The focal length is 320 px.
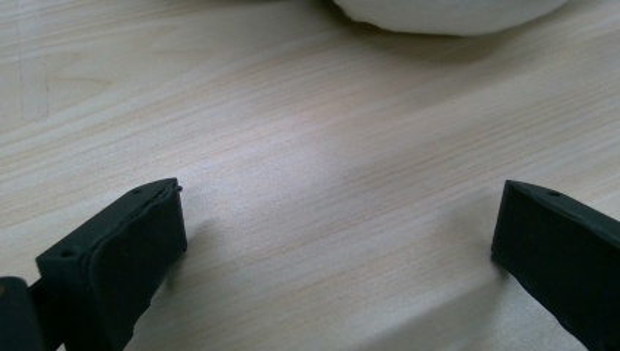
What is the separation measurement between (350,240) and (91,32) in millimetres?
143

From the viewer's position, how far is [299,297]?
3.58 inches

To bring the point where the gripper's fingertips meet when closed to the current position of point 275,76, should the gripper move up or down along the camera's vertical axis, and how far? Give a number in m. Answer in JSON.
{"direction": "up", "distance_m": 0.046}

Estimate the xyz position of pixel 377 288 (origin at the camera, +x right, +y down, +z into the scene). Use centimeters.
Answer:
(2.0, 3.3, 9.2)

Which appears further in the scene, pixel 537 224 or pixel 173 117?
pixel 173 117

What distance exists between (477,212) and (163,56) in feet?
0.442

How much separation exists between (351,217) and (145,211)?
5.9 cm

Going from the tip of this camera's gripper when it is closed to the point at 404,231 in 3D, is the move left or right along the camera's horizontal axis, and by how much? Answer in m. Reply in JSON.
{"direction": "right", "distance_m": 0.019}

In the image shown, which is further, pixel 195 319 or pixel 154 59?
pixel 154 59

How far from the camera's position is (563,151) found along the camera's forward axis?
0.113 meters

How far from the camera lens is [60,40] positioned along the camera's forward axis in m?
0.136

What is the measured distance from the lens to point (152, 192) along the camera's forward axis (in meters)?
0.076

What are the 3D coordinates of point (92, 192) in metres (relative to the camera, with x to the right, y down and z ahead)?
(-0.072, 0.006, 0.105)

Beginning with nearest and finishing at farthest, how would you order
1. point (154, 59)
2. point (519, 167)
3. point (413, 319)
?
point (413, 319) < point (519, 167) < point (154, 59)

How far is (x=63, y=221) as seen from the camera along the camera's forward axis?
101 millimetres

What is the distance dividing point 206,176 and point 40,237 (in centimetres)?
5.4

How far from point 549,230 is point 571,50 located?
11.0cm

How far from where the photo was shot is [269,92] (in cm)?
12.4

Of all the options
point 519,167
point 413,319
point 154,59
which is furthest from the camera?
point 154,59

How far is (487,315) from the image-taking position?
0.089 m

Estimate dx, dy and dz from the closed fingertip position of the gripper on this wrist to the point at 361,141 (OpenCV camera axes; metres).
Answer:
(0.009, -0.019, 0.002)

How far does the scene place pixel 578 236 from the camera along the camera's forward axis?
63 mm

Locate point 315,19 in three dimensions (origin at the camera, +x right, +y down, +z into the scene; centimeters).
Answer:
(0.3, -7.0, 14.2)

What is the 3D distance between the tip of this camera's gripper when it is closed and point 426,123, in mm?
42

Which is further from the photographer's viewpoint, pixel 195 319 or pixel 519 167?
pixel 519 167

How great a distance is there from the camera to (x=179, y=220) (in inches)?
3.22

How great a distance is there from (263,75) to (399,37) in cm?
6.2
